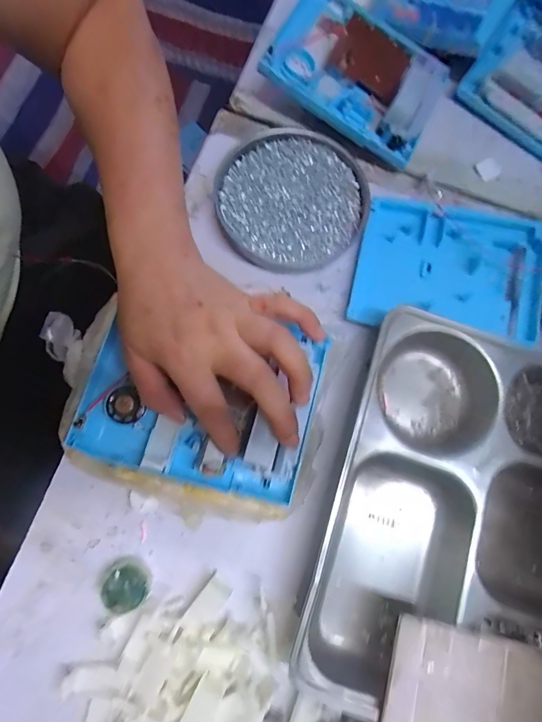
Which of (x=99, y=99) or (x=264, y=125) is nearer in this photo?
(x=99, y=99)

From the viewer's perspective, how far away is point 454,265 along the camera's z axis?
0.34 m

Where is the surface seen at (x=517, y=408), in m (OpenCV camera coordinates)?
(0.208, 0.040, 0.319)

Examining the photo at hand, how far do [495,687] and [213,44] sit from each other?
1.44m

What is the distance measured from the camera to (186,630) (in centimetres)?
27.1

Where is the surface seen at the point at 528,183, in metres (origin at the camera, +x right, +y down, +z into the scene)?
(0.260, -0.179, 0.381)

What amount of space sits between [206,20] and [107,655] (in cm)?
142.1

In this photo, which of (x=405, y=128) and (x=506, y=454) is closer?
(x=506, y=454)

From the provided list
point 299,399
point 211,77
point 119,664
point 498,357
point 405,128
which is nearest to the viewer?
point 299,399

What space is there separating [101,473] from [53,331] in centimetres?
10.9

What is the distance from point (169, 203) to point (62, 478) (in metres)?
0.22

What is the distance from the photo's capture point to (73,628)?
275 millimetres

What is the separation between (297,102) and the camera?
362 mm

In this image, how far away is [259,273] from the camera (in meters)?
0.35

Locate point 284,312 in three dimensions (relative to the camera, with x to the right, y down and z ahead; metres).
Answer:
(0.009, -0.032, 0.252)

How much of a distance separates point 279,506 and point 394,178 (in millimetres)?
326

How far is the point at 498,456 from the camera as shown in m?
0.29

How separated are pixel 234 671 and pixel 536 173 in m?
0.52

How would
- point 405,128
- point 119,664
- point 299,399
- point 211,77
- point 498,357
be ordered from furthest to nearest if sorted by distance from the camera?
point 211,77 → point 405,128 → point 498,357 → point 119,664 → point 299,399

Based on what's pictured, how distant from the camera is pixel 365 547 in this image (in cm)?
29.7

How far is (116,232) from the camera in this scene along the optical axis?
0.827ft

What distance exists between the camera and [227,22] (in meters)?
1.02
